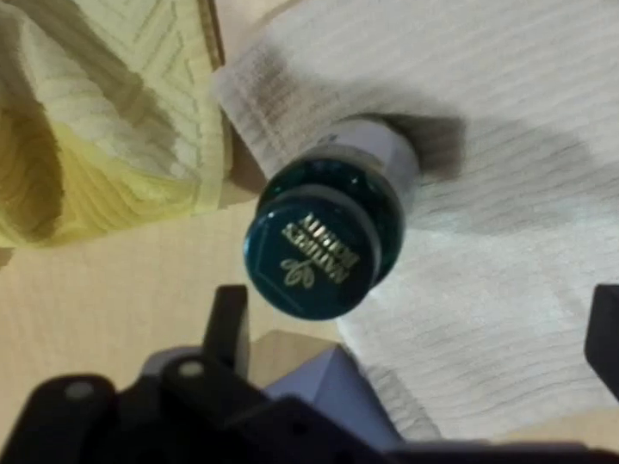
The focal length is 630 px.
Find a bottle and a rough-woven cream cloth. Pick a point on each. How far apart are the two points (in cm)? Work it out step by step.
Bottle: at (324, 235), depth ~ 17.7 cm
Rough-woven cream cloth: at (497, 37), depth ~ 24.3 cm
Offset across the image ~ 10.3 cm
Depth offset = 24.3 - 17.7 = 6.6 cm
Total distance = sqrt(offset across the image**2 + depth offset**2) = sqrt(10.3**2 + 6.6**2) = 12.2 cm
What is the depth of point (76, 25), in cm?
28.2
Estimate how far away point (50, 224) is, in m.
0.32
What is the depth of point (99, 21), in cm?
27.9
